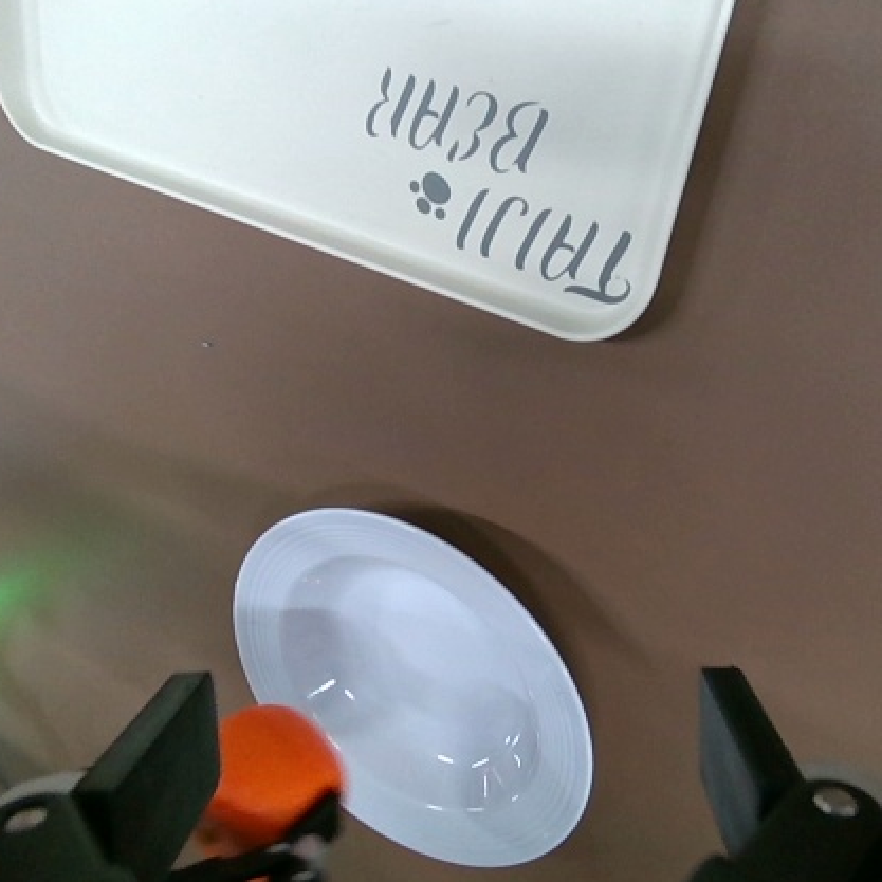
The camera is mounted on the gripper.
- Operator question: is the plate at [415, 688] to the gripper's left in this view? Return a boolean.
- true
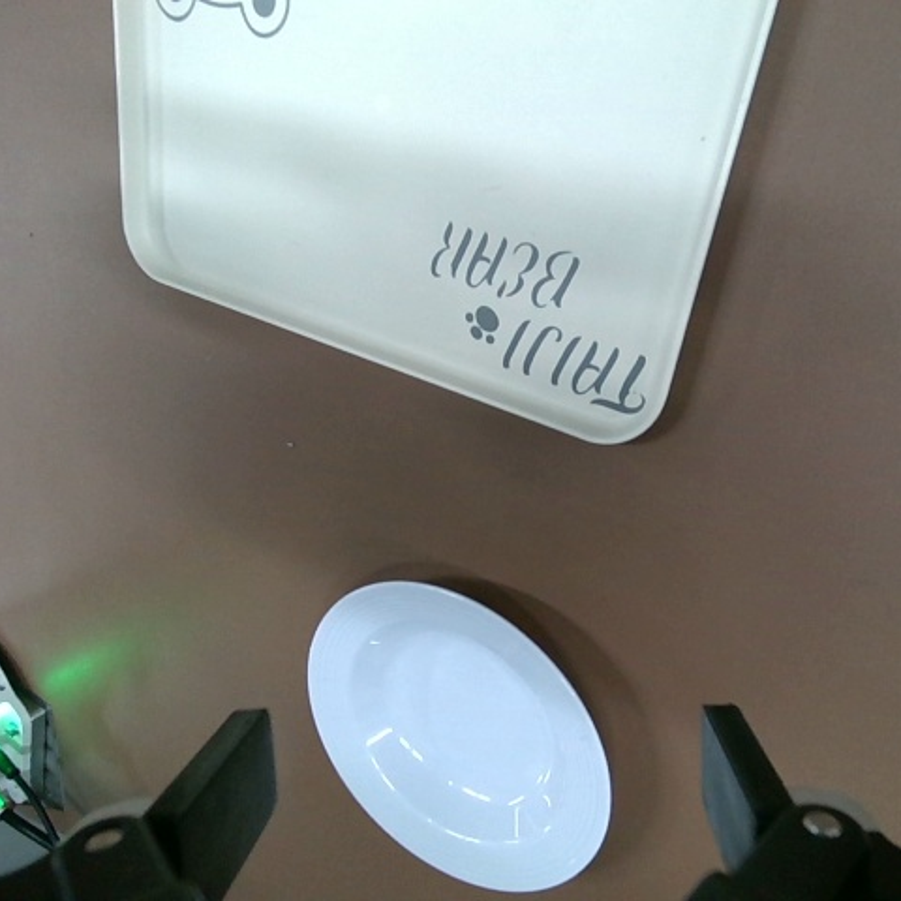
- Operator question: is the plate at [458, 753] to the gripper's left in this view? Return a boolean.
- true
